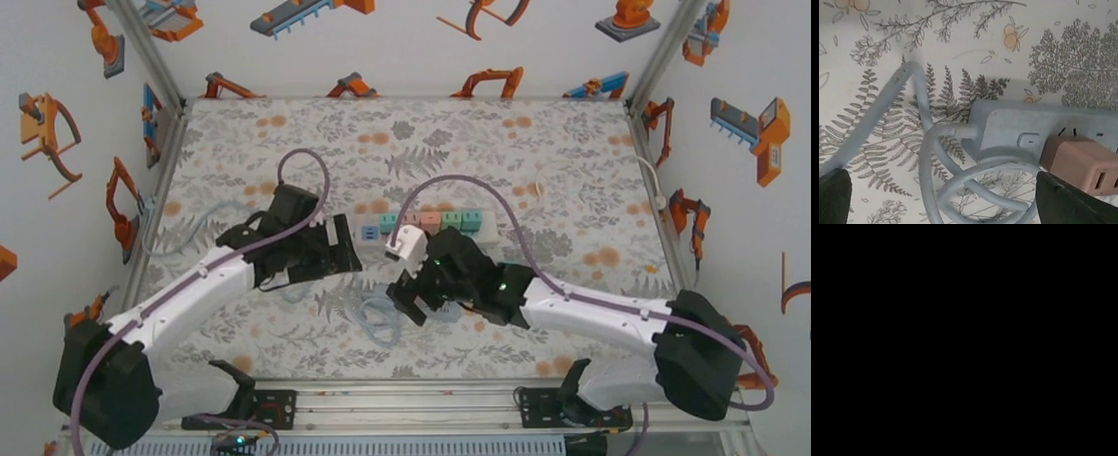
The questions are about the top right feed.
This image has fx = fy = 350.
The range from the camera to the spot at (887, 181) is 23.6 cm.
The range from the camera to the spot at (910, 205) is 25.2 cm.
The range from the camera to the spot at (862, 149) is 22.0 cm.
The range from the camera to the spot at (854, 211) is 23.1 cm.
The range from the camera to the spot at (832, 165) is 21.3 cm.
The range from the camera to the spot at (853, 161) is 22.0 cm.
